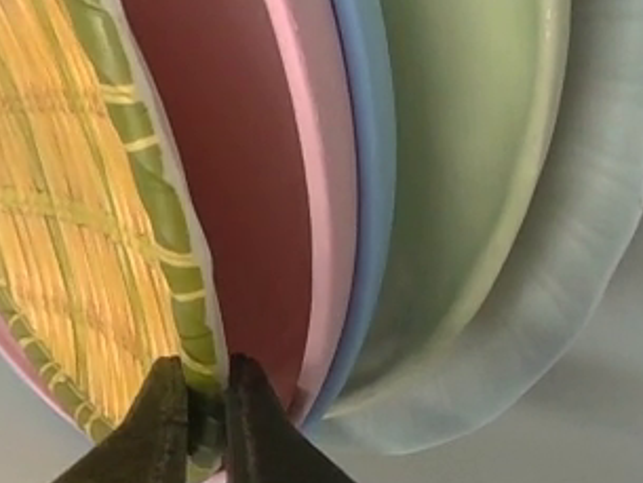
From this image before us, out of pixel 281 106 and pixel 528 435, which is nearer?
pixel 281 106

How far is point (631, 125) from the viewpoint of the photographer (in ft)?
0.447

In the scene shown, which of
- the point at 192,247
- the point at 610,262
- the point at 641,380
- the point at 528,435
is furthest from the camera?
the point at 528,435

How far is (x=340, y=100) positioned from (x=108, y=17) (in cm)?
3.2

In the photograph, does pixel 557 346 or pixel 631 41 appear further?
pixel 557 346

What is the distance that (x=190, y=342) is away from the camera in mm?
126

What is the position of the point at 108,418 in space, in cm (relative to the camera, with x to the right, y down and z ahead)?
(-5.3, 4.4, 20.1)

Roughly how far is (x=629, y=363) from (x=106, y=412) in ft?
0.410

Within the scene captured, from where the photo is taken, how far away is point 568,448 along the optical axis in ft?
0.712

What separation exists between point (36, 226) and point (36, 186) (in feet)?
0.044

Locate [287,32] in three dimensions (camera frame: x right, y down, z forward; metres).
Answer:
(-0.004, -0.026, 0.104)

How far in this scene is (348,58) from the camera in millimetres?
111

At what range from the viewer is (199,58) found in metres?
0.143

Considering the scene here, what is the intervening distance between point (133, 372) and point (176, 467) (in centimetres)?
9.2

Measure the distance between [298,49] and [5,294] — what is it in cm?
16.1

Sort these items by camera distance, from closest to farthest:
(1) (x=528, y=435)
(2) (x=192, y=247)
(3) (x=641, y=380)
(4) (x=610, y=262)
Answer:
1. (2) (x=192, y=247)
2. (4) (x=610, y=262)
3. (3) (x=641, y=380)
4. (1) (x=528, y=435)

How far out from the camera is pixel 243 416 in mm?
110

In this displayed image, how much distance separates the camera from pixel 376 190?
0.121 m

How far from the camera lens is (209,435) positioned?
0.102 meters

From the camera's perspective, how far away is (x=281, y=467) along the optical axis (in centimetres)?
9.2

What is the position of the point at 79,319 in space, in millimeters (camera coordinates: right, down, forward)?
(-60, 19, 200)
